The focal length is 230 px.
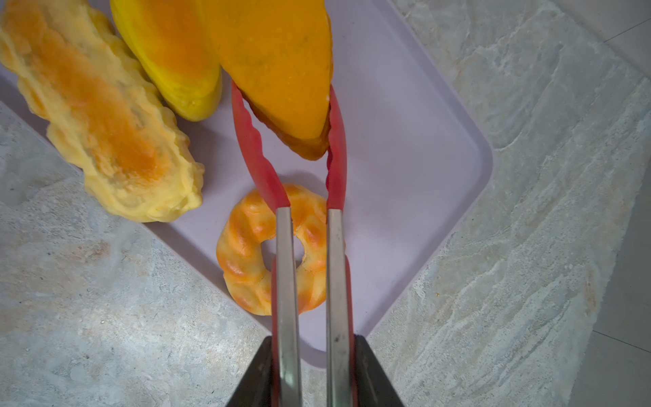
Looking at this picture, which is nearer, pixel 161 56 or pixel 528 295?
pixel 161 56

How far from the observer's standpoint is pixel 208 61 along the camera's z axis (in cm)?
15.2

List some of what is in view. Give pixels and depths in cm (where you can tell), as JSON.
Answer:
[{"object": "ring", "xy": [242, 253]}, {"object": "striped roll", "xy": [102, 116], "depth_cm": 13.7}]

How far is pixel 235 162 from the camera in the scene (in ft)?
0.63

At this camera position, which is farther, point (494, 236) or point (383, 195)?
point (494, 236)

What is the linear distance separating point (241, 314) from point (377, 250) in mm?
138

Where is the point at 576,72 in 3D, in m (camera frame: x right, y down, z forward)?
(0.300, -0.157, 0.262)

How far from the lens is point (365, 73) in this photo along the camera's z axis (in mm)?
210

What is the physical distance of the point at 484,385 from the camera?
262 millimetres

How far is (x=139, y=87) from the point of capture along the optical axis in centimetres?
14.1

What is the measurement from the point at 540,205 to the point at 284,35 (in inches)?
12.83

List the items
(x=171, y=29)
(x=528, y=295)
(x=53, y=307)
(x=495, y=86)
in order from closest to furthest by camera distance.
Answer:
(x=171, y=29) < (x=53, y=307) < (x=495, y=86) < (x=528, y=295)

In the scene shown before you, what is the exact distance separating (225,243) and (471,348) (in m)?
0.28

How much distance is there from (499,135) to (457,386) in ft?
0.86

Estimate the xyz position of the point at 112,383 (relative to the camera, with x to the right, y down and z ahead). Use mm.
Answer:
(-165, 125, 187)

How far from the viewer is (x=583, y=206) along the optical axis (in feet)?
0.91

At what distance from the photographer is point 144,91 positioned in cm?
14.2

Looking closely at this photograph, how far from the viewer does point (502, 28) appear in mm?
240
